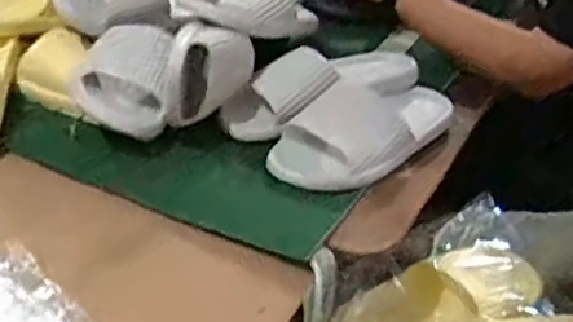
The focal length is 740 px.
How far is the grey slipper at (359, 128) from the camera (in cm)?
86.3
